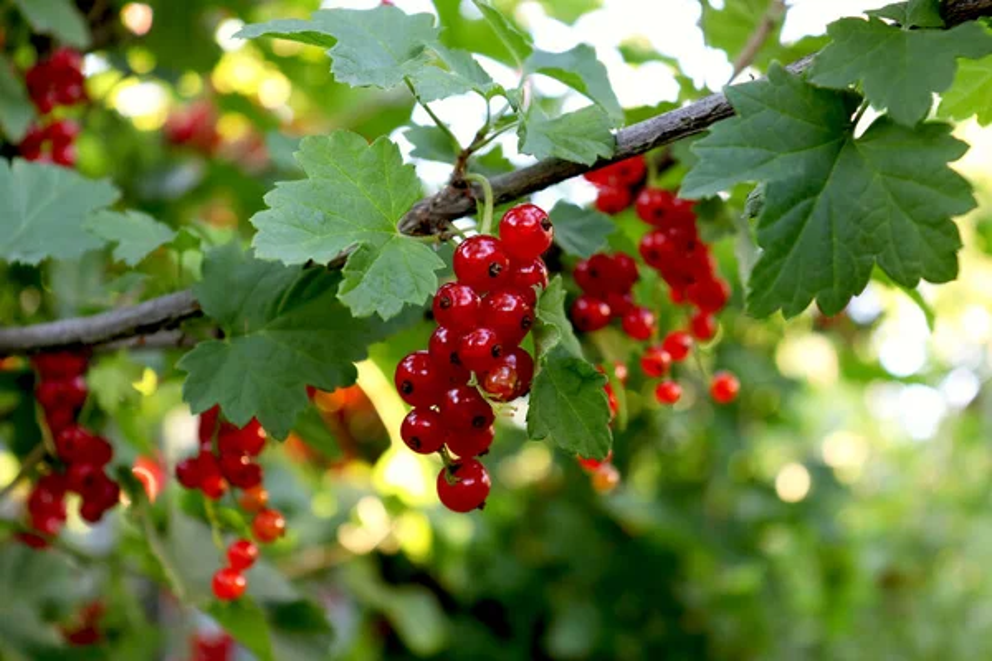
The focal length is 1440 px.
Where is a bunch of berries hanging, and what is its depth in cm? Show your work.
Location: (475, 354)
Edge pixels: (438, 496), (518, 205)
Span in the image = sqrt((518 - 438)**2 + (496 - 205)**2) = 302 px
True span ~ 5.5 cm
Depth = focal length * true span / span in the image = 1440 * 5.5 / 302 = 26.2 cm
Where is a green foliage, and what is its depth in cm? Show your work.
Location: (835, 194)
Edge pixels: (710, 134), (954, 253)
Span in the image = sqrt((954 - 710)**2 + (253 - 134)**2) = 271 px
True span ~ 4.9 cm
Depth = focal length * true span / span in the image = 1440 * 4.9 / 271 = 26.0 cm
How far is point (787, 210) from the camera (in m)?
0.26
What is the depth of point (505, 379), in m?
0.25
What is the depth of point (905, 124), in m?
0.25
